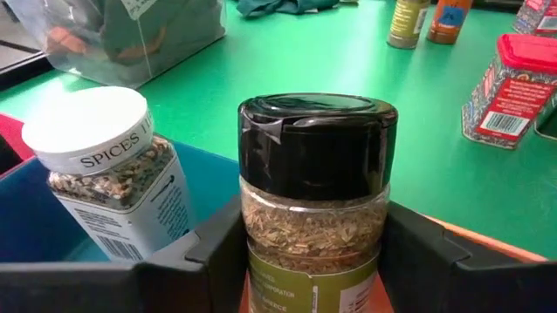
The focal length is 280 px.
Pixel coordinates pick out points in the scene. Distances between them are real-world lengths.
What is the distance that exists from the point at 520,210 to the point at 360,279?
0.215 m

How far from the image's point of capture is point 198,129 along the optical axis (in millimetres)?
290

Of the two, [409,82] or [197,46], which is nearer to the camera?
[409,82]

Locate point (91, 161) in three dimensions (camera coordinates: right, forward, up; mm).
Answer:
(-73, 110, -2)

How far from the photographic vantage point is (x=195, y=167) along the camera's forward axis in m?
0.172

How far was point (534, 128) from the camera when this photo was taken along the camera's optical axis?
0.284 metres

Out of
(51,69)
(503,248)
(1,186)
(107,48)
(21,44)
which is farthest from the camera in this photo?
(21,44)

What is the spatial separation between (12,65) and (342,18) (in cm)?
51.2

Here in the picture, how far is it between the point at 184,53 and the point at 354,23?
0.311 m

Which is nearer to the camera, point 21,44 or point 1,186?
point 1,186

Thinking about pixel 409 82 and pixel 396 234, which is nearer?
pixel 396 234

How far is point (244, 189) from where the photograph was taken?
0.078m

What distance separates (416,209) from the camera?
21.6cm

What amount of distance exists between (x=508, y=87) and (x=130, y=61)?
0.379 meters

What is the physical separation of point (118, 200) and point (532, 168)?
0.321 m

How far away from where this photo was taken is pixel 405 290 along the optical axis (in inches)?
2.94

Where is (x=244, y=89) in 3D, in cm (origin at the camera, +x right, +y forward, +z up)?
(-4.1, 34.6, 8.2)

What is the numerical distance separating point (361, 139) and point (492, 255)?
0.037 m

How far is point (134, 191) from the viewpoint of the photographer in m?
0.128

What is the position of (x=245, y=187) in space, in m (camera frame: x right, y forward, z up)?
(-0.009, 0.077, -0.009)

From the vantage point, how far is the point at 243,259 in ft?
0.279

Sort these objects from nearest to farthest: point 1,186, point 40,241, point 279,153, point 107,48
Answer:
point 279,153 → point 1,186 → point 40,241 → point 107,48

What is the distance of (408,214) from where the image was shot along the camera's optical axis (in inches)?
3.26
